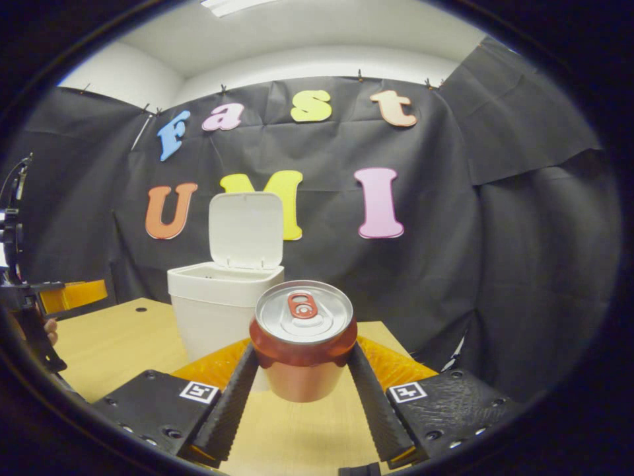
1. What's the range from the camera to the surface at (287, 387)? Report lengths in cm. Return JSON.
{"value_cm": 11.0}
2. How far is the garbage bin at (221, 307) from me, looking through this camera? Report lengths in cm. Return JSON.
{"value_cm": 30.2}
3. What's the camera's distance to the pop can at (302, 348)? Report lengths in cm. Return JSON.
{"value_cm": 9.6}
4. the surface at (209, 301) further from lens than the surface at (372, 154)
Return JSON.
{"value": false}
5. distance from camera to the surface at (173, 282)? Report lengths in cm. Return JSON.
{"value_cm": 30.4}
